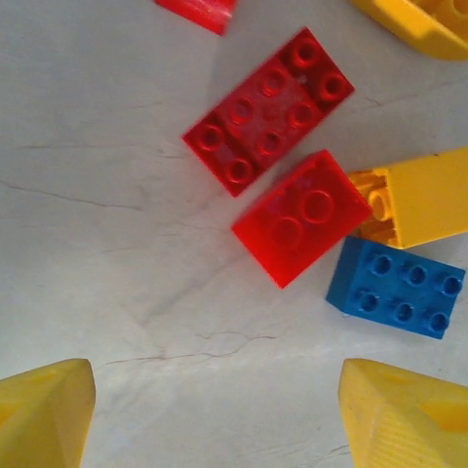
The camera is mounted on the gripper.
### After a horizontal flip of this photo, the gripper would be on which side of the yellow lego at (432,197): left or right?
right

### Does a leftward nudge carry the cropped yellow brick at (449,29) away from the centre or toward the centre of the image?
toward the centre

### Which of the cropped yellow brick at (449,29) or the blue brick at (385,285) would a wiper moving downward from the image's top border reach sooner?
the cropped yellow brick

### To grab the cropped yellow brick at (449,29), should the gripper head right or left in the camera's view?
right

### Suppose a robot must pull the blue brick at (385,285), not push it, so it ends up further off-centre in the image. Which side of the blue brick at (385,285) should the gripper hold, left or right?
right

